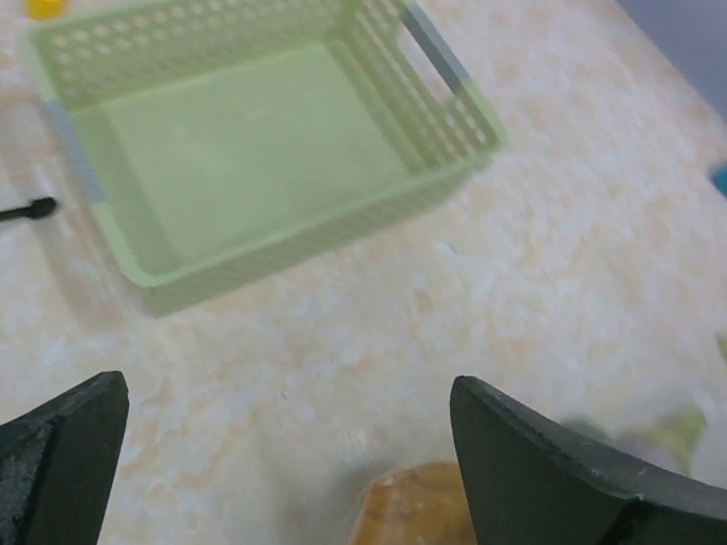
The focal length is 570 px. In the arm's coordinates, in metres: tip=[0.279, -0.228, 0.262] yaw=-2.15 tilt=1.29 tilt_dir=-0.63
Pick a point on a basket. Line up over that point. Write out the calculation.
Basket: at (256, 128)
Spot straight below the gripper: (220, 498)
Error right in the picture ≈ 0.016 m
Error up in the picture ≈ 0.297 m
Picture right, in the arm's axes = (cos(yaw), sin(yaw)) = (cos(-2.15), sin(-2.15)) = (-0.547, -0.837)
Picture up, in the arm's axes = (-sin(yaw), cos(yaw)) = (0.837, -0.547)
Move = error right × picture right + error up × picture up = 0.016 × (-0.547, -0.837) + 0.297 × (0.837, -0.547) = (0.240, -0.176) m
Target = tip + move = (0.279, -0.228) + (0.240, -0.176) = (0.519, -0.404) m
Distance to move = √(0.240² + (-0.176)²) = 0.298 m
Already lined up (within 0.02 m)? 0.298 ≥ 0.02, so no
